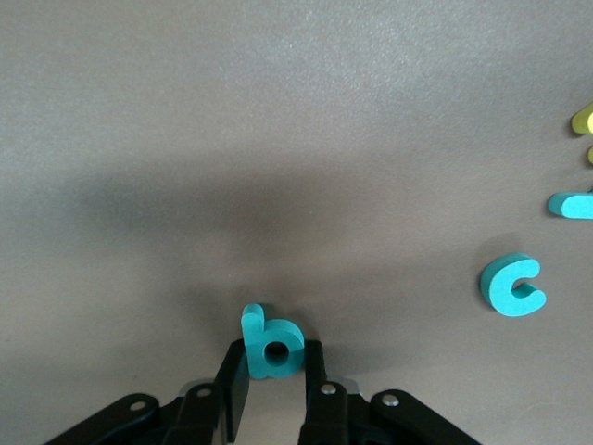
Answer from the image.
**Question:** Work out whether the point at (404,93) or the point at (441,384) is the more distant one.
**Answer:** The point at (441,384).

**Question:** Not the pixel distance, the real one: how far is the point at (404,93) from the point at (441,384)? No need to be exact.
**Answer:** 13 cm.

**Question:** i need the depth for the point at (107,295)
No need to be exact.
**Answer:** 15 cm.

